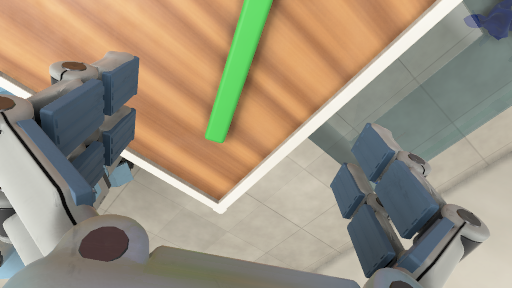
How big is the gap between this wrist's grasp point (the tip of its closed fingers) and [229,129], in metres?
0.182

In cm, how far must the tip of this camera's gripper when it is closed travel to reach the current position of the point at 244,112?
17.0

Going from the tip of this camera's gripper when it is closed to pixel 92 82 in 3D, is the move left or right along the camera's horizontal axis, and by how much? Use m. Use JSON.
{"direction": "left", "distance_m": 0.054}

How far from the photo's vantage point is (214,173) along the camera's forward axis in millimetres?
365

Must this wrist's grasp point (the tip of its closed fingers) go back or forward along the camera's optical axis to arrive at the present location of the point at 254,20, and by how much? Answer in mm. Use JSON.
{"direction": "forward", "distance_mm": 103}

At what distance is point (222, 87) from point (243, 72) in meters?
0.028

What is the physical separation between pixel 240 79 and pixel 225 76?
0.052ft

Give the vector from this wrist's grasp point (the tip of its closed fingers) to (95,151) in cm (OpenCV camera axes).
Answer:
(-6.0, 1.1, -4.1)

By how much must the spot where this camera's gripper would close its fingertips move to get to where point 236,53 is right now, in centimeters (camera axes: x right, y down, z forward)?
(-1.5, -8.3, 11.9)

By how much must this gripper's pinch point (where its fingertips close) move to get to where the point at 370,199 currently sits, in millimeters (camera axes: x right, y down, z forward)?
(62, 36, -14)

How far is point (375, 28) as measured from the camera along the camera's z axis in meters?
0.266

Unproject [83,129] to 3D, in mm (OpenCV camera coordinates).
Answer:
(-60, -5, 94)

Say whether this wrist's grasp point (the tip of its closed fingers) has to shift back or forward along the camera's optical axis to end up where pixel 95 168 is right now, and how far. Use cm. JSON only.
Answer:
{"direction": "back", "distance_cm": 3.8}

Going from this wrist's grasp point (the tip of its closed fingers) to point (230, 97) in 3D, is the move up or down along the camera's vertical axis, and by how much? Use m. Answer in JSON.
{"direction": "up", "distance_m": 0.043}

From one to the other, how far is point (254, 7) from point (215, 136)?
5.73 inches

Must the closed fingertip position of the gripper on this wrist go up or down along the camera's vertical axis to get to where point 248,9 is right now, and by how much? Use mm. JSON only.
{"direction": "up", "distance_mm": 116}

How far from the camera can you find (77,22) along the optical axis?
263mm

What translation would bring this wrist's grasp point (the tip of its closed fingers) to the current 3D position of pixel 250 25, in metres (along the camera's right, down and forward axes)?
(-0.001, -0.105, 0.105)

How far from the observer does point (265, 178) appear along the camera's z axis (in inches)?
52.24

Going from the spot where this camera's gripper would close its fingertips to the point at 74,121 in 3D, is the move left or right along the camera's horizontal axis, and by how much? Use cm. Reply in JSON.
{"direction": "left", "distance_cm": 5.5}
